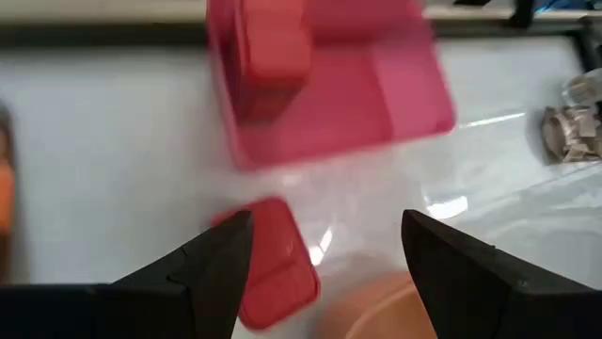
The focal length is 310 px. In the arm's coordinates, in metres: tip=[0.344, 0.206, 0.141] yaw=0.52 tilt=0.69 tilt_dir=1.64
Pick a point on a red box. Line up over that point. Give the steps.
Red box: at (274, 264)
Going straight down, the gripper lands at: (282, 235)
Gap right in the picture ≈ -0.004 m
Gap up in the picture ≈ -0.015 m
Picture right, in the arm's axes = (cos(yaw), sin(yaw)) = (cos(0.52), sin(0.52)) = (0.868, 0.497)
Picture up, in the arm's axes = (-sin(yaw), cos(yaw)) = (-0.497, 0.868)
Move = gap right × picture right + gap up × picture up = -0.004 × (0.868, 0.497) + (-0.015) × (-0.497, 0.868) = (0.004, -0.015) m
New position = tip + move = (0.344, 0.206) + (0.004, -0.015) = (0.348, 0.191) m
Length of the move = √(0.004² + (-0.015)²) = 0.016 m
Lined up before moving (within 0.02 m)? 0.016 < 0.02, so yes
